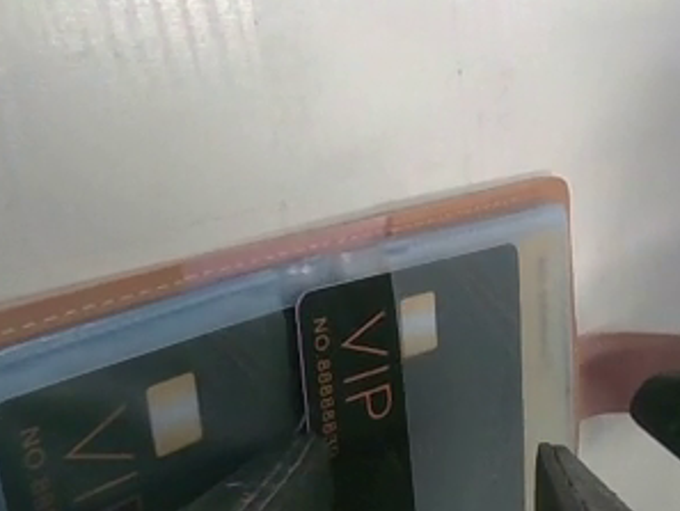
<question>For this image, determine the depth of the spot at [60, 42]. Report lengths in mm.</question>
<answer>129 millimeters</answer>
<question>So how far away from us is the spot at [294, 150] in this picture? Report lengths in mm.</question>
<answer>155 millimeters</answer>
<question>Tell me the distance from the viewpoint to the spot at [472, 239]. Report lengths in mm.</question>
<answer>176 millimeters</answer>
<question>Please tell me the depth of the spot at [518, 46] as seen from the camera. Report lengths in mm.</question>
<answer>191 millimeters</answer>
<question>I'd like to know the distance between the spot at [294, 150] and the spot at [117, 420]. Report lengths in mm.</question>
<answer>54 millimeters</answer>
